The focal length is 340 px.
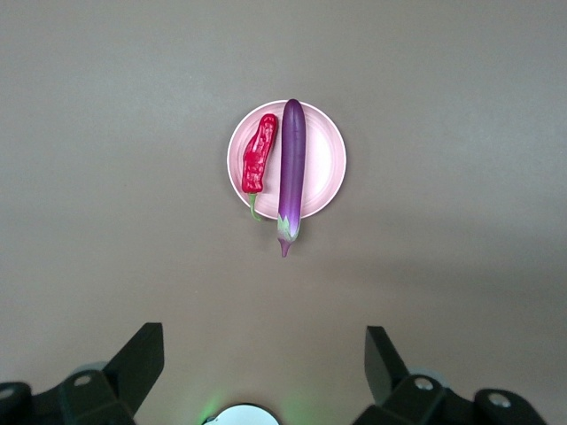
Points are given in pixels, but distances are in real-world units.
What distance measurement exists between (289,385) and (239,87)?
0.57 m

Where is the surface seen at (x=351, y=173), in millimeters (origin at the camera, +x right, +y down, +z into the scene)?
(112, -75, 594)

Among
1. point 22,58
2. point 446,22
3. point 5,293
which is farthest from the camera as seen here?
point 5,293

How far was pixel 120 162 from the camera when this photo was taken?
0.61 meters

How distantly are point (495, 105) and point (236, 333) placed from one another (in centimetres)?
60.8

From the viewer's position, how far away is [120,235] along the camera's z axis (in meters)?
0.63

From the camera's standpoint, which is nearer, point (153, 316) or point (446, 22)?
point (446, 22)

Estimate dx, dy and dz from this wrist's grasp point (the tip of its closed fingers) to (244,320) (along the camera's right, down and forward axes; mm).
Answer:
(-68, 135, 488)

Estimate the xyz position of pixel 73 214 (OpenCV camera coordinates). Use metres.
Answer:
(-0.393, -0.003, 0.630)

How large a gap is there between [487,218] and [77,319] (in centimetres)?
79.1

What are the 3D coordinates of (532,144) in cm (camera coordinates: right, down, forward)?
(41.2, -12.0, 57.1)

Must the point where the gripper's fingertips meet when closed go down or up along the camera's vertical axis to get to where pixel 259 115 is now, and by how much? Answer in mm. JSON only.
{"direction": "up", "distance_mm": 230}

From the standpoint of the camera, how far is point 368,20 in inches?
21.64

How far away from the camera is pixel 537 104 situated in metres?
0.56

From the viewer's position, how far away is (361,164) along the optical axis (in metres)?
0.59

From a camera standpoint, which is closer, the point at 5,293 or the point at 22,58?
the point at 22,58

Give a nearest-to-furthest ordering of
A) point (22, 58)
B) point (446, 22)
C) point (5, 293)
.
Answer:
point (446, 22) < point (22, 58) < point (5, 293)

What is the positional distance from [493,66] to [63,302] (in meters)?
0.88

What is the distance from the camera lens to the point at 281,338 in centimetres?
65.5

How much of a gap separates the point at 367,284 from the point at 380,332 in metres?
0.50

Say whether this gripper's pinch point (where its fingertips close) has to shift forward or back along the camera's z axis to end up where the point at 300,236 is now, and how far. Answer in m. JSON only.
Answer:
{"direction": "forward", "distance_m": 0.453}

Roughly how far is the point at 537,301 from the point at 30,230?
94.5 cm

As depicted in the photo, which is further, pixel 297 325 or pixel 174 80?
pixel 297 325

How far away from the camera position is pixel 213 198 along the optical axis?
613 millimetres

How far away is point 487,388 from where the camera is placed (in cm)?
65.0

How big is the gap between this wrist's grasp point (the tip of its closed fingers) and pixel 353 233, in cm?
46.7

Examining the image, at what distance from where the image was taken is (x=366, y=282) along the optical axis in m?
0.63
